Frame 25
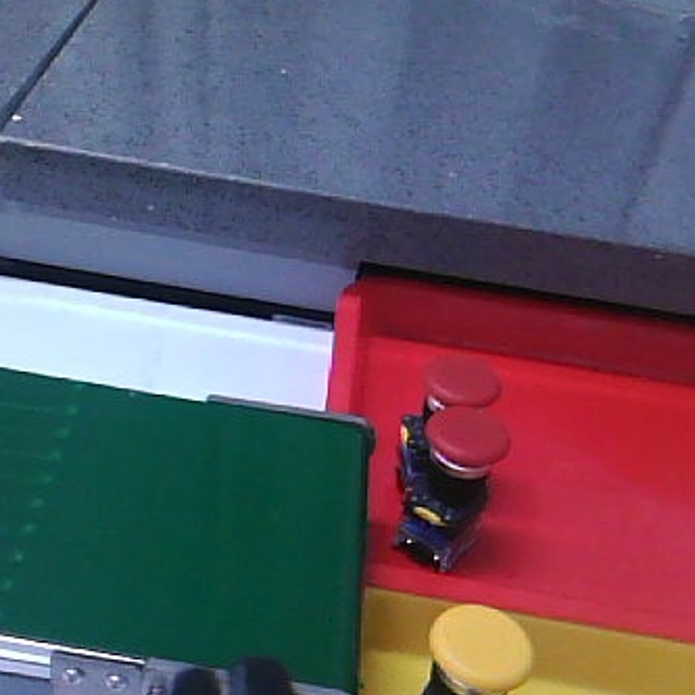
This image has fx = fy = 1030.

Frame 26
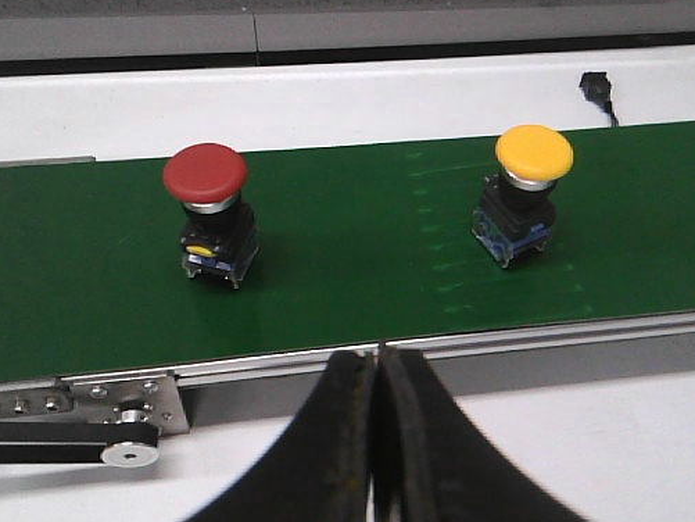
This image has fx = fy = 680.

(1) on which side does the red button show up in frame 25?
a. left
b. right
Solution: b
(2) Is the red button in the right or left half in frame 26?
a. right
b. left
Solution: b
